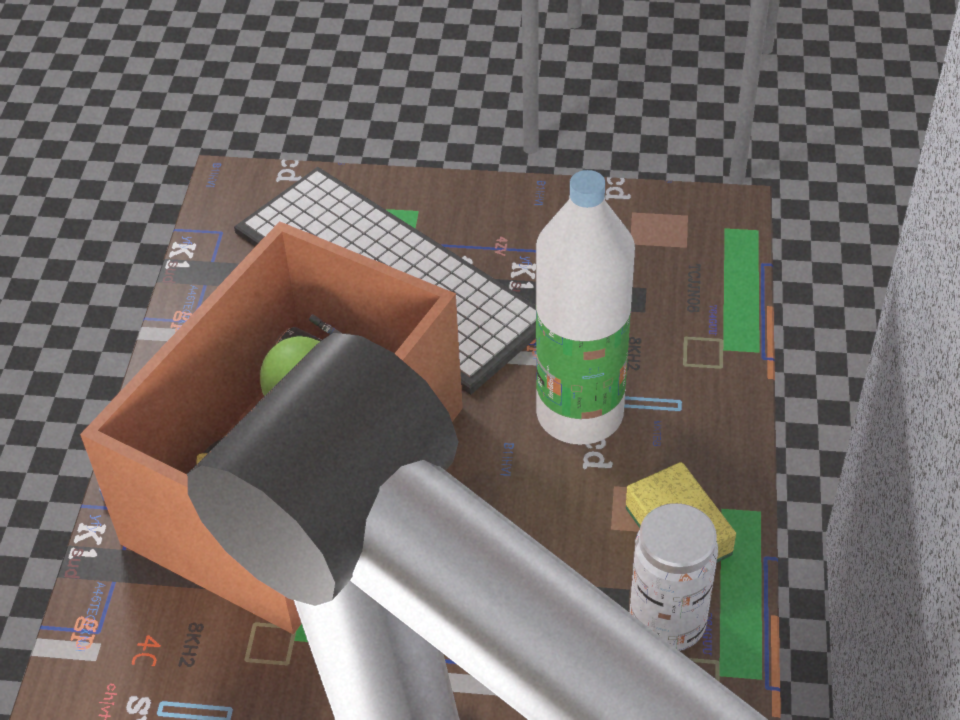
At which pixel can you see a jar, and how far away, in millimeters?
(674, 573), 1287 millimeters

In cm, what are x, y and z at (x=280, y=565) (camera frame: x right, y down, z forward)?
(-10.1, 10.4, 78.3)

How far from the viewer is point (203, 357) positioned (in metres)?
1.460

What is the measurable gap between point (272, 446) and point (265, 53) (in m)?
2.423

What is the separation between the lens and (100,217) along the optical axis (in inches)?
109.26

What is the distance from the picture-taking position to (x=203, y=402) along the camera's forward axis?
58.74 inches

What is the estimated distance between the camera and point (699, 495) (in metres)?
1.449

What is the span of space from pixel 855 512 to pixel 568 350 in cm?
74.8

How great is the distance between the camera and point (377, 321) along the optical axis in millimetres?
1524

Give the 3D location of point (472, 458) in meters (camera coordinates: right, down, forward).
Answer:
(-0.007, 0.097, 1.530)

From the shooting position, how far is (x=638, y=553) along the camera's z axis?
51.49 inches

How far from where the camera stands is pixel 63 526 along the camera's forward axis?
92.15 inches

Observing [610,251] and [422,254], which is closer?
[610,251]

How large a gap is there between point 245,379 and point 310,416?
799 mm

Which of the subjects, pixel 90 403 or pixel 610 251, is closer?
pixel 610 251

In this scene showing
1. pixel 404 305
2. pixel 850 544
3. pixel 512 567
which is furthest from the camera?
pixel 850 544

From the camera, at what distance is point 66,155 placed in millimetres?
2886

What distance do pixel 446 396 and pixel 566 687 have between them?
0.776 meters
